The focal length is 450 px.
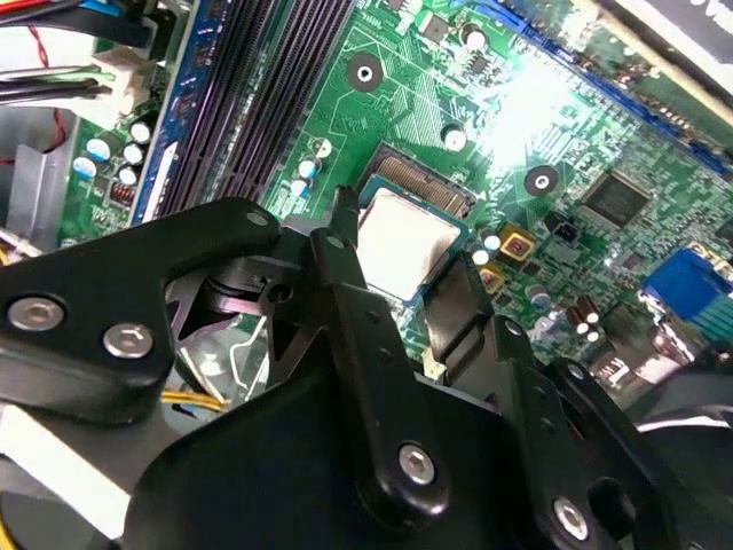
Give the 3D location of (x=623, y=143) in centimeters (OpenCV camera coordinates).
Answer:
(9.2, -4.6, 16.0)

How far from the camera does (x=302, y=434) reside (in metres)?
0.066

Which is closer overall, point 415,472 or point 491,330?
point 415,472

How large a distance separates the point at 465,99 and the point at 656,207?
0.087 meters

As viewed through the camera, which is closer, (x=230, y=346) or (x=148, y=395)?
(x=148, y=395)

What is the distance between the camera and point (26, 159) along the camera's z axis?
0.173m

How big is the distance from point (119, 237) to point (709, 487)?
0.171 meters

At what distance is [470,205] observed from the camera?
0.172m

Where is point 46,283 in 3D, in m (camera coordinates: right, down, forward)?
(-0.046, 0.002, 0.065)

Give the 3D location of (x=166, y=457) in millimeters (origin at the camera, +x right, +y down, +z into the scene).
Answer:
(-25, 23, 56)

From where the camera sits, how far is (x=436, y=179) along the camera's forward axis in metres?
0.166

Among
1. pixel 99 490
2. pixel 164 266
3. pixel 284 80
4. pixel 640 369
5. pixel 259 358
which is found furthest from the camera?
pixel 259 358

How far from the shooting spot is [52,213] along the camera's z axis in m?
0.186

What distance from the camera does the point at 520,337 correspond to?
11.9cm

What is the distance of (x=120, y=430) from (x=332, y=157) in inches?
4.86

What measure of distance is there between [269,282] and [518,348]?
6.4 cm

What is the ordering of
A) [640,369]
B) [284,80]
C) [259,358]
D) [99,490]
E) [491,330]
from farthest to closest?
[259,358]
[640,369]
[284,80]
[491,330]
[99,490]

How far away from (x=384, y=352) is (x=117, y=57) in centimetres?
12.1

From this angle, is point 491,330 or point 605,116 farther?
point 605,116

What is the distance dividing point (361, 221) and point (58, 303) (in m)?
0.094

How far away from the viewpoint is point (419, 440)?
66 mm

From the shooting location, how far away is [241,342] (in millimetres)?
226

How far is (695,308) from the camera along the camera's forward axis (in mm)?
165
